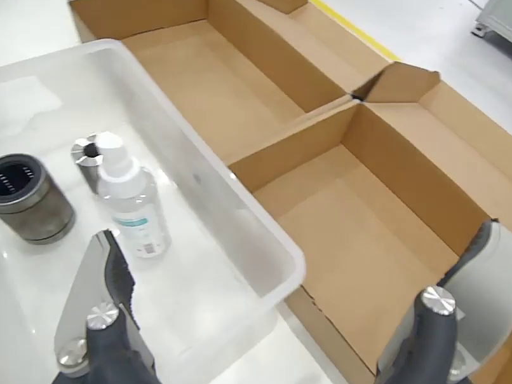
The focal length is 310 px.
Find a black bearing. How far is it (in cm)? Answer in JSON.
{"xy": [23, 198], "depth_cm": 22.7}
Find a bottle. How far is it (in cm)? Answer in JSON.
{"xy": [131, 204], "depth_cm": 21.4}
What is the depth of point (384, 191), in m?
0.38
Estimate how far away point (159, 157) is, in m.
0.34
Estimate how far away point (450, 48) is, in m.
2.07
